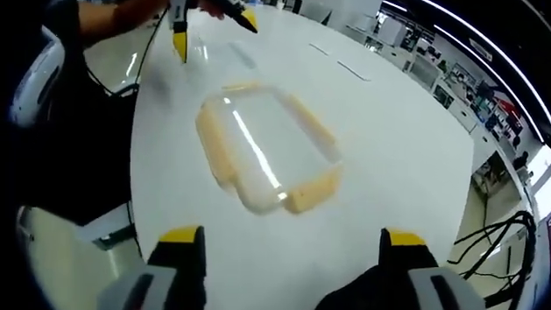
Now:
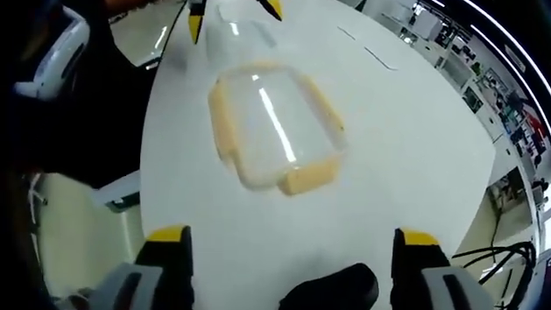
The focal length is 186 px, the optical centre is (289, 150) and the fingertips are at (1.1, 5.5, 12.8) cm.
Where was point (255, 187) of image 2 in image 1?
[261, 211]
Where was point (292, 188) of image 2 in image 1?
[298, 206]
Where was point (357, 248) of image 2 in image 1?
[366, 255]
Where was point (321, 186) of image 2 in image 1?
[324, 200]
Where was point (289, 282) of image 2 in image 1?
[303, 296]
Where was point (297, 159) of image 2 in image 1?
[297, 177]
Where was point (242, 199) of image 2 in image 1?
[247, 222]
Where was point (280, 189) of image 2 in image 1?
[286, 209]
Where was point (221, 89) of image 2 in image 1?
[208, 113]
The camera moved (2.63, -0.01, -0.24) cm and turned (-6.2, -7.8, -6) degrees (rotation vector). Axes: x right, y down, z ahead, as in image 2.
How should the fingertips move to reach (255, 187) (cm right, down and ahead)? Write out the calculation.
Match in image 1: (261, 211)
Lens distortion: small
Without the rotation = (261, 211) rotated by (6.2, 7.8, 6) degrees = (282, 187)
Shift in x = 282 − 255 = 27 px
Pixels from centre = 282 − 289 = -7 px
Depth = (focal length × move right − pixels from centre × move ahead) / shift = (186 × 2.63 − (-7) × (-0.24)) / 27 = (489.18 − 1.68) / 27 = 487.5 / 27 = 18.1 cm
Right of the camera ≈ -3.4 cm
Down from the camera ≈ 3.7 cm
From the fingertips = (right, down, depth) − fingertips = (-3.4, 3.7, 18.1) − (1.1, 5.5, 12.8) = (-4.5, -1.8, 5.3) cm
Between the fingers? no
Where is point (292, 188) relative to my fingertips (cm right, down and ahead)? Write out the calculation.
Match in image 1: (298, 206)
Lens distortion: small
Without the rotation = (298, 206) rotated by (6.2, 7.8, 6) degrees = (318, 187)
Shift in x = 318 − 292 = 26 px
Pixels from centre = 318 − 289 = 29 px
Depth = (focal length × move right − pixels from centre × move ahead) / shift = (186 × 2.63 − 29 × (-0.24)) / 26 = (489.18 − (-6.96)) / 26 = 496.14 / 26 = 19.1 cm
Right of the camera = (x − centre x) × depth / focal length = (292 − 289) × 19.1 / 186 = 0.3 cm
Down from the camera = (y − centre y) × depth / focal length = (188 − 150) × 19.1 / 186 = 3.9 cm
From the fingertips = (right, down, depth) − fingertips = (0.3, 3.9, 19.1) − (1.1, 5.5, 12.8) = (-0.8, -1.6, 6.3) cm
Between the fingers? no
